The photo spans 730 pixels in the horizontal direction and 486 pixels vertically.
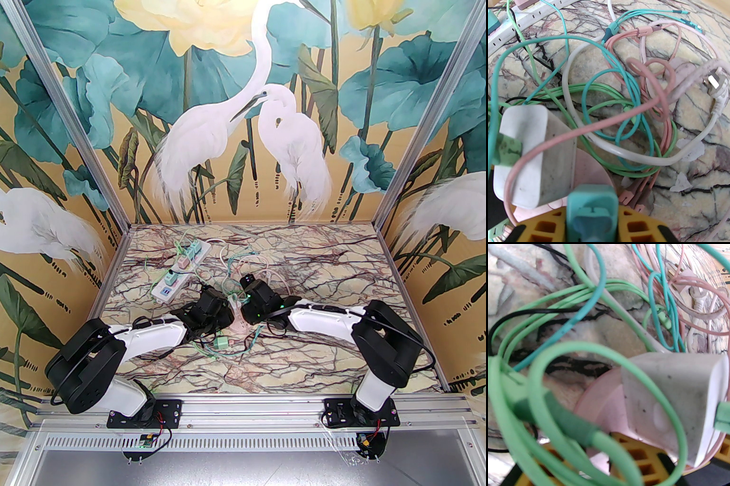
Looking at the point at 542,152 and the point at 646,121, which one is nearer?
the point at 542,152

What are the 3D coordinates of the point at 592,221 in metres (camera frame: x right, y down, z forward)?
(-0.006, 0.042, 0.056)

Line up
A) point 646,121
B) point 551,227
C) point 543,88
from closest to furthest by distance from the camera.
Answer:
point 551,227, point 646,121, point 543,88

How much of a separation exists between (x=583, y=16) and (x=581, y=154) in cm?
21.5

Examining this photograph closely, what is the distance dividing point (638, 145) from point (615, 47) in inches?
4.91

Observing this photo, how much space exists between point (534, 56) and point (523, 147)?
173mm

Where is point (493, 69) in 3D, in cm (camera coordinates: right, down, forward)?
(-18.5, -8.6, 19.3)

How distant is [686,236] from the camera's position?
0.12 metres

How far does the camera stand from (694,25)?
7.54 inches

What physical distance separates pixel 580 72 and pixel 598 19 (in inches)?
4.12

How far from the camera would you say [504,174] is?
0.06 metres

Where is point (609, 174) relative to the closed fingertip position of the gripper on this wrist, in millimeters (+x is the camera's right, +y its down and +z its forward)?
(8, 0, 55)

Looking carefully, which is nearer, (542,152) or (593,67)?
(542,152)

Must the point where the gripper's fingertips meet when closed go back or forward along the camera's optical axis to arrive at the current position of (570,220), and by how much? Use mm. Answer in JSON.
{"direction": "back", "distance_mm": 29}

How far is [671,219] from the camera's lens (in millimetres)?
127

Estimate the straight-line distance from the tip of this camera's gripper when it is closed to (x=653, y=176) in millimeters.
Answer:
71

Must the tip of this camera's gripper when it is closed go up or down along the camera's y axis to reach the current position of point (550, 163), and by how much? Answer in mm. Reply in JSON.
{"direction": "up", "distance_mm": 29}

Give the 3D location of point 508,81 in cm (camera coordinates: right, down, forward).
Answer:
(-13.8, -5.7, 18.3)

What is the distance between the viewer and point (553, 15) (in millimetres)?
219

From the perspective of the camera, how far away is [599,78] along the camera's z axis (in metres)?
0.17

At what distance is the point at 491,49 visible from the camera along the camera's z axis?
0.638 ft

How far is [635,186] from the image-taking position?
0.14 metres

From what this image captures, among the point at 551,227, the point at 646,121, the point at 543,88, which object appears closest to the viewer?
the point at 551,227

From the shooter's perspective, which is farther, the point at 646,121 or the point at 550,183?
the point at 646,121

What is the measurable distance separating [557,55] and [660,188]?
0.20 meters

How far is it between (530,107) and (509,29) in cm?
22.5

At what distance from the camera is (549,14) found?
0.22 m
